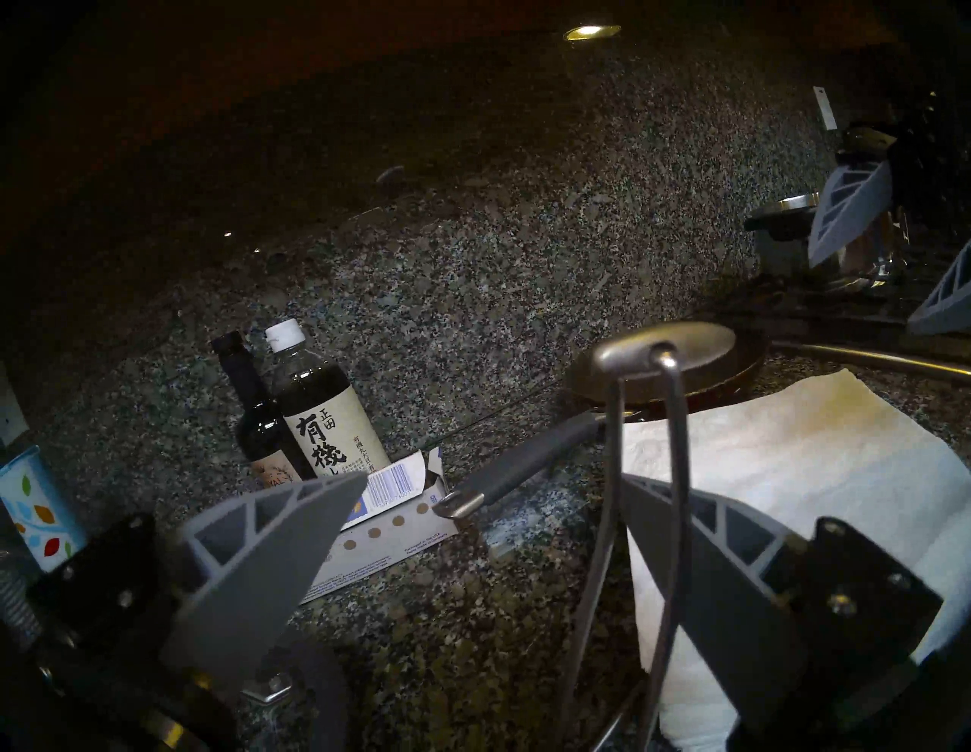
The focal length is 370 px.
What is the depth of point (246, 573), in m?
0.06
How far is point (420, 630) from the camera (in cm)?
21.7
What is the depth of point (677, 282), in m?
0.56
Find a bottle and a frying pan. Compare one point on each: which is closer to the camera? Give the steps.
Bottle: pixel (311, 390), depth ≈ 31.3 cm
Frying pan: pixel (490, 486), depth ≈ 22.5 cm
Depths: 22.5 < 31.3
Answer: frying pan
